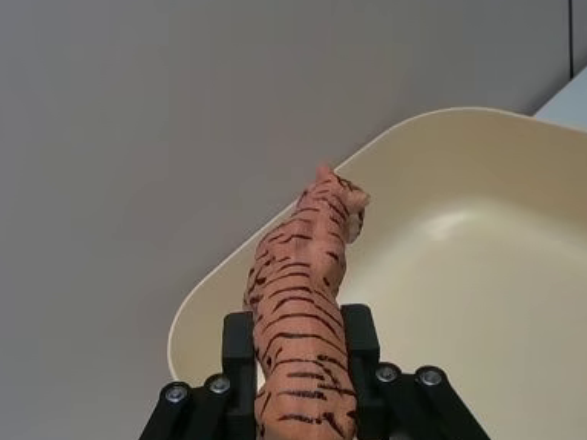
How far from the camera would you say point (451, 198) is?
16.07 inches

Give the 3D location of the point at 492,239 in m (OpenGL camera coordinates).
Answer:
(0.128, -0.013, -0.393)

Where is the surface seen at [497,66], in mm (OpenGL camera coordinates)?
(147, 111, -437)

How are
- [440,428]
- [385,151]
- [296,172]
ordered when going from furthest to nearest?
1. [385,151]
2. [296,172]
3. [440,428]

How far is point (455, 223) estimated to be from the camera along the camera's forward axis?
0.409 meters

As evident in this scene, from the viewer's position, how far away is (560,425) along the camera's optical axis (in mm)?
296

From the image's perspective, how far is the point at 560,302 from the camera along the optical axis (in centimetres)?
34.7

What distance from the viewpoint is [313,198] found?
18.0 centimetres

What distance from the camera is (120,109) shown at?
252 millimetres

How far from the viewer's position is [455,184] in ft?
1.321

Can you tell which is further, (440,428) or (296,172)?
(296,172)

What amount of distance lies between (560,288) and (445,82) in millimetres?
150

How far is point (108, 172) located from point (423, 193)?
0.218 m

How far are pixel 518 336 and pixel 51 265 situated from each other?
0.246 meters

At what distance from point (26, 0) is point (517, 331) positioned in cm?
29.1

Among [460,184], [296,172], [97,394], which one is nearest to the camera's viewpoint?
[97,394]

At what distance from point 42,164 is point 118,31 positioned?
2.44 inches

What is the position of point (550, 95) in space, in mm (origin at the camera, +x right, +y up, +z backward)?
(213, 103, -505)

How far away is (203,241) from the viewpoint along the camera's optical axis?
0.310 metres

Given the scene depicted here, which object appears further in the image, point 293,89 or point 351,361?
point 293,89

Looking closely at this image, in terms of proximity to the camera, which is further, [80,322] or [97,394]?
[97,394]

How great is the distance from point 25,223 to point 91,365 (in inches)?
3.33

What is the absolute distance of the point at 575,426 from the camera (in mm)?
293
